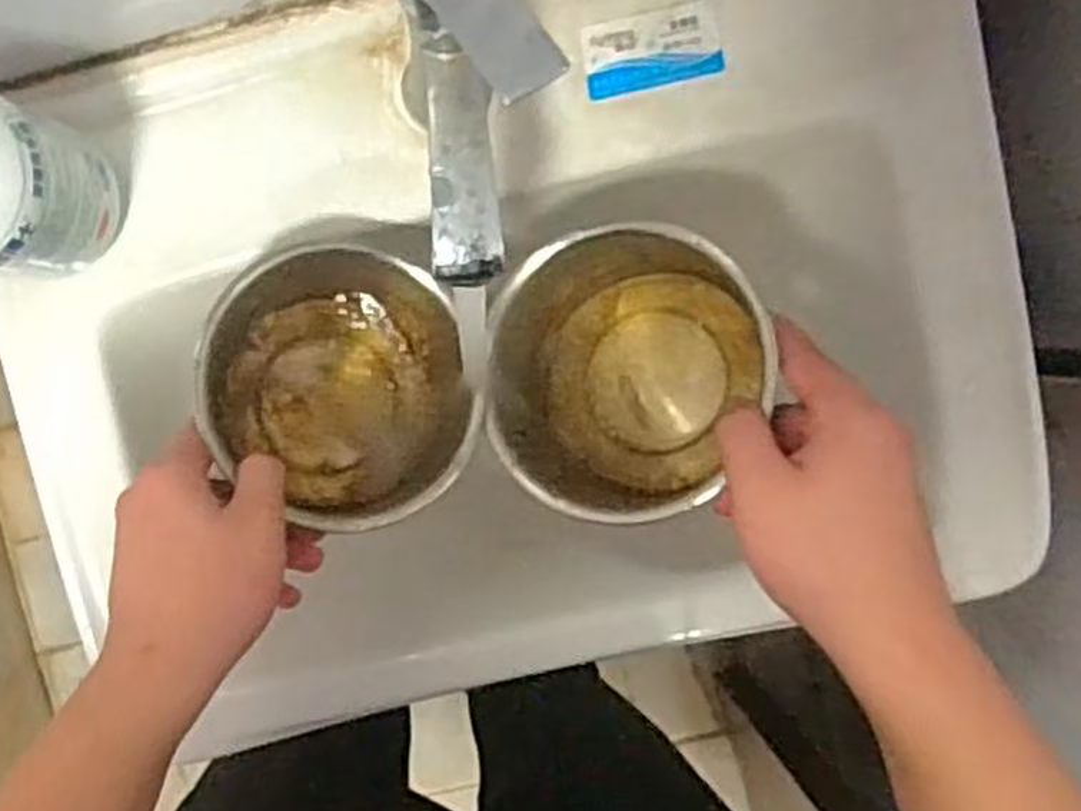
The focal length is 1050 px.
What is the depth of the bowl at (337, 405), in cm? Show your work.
Endpoints: (337, 242), (337, 533)
Physical size ≈ 14.4 cm
Size in the image = 533 − 242 = 291 px
Depth = focal length × physical size / size in the image = 1050 × 14.4 / 291 = 52.0 cm
